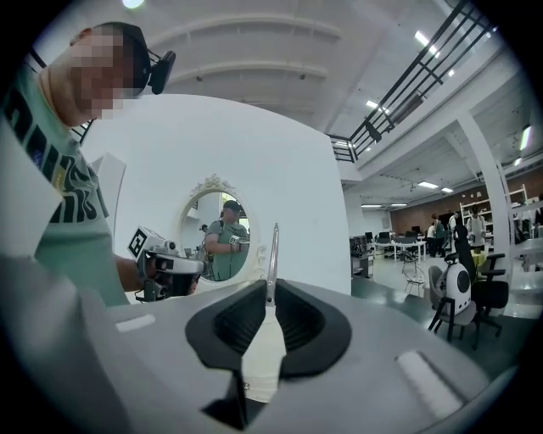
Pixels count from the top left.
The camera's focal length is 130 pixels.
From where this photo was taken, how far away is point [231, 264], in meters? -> 0.704 m
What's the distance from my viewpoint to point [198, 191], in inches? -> 27.7 in
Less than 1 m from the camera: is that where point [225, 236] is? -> yes
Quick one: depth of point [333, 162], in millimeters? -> 883 mm
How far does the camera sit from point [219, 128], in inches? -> 31.9 in
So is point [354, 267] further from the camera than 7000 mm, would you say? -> no
